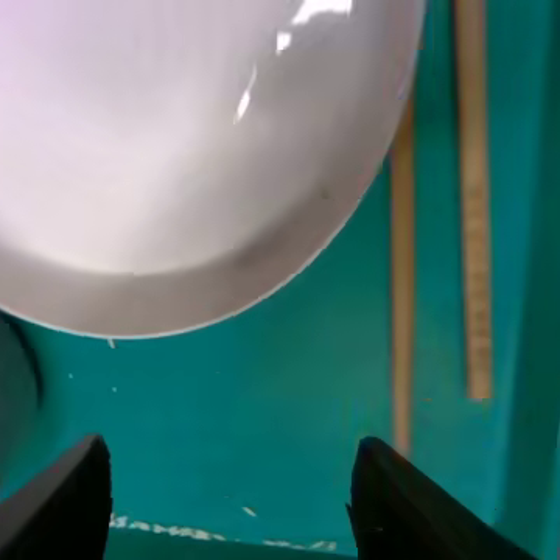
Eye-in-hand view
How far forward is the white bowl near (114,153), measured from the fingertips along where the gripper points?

9.4 centimetres

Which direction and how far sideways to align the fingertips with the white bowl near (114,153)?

3.8 centimetres left

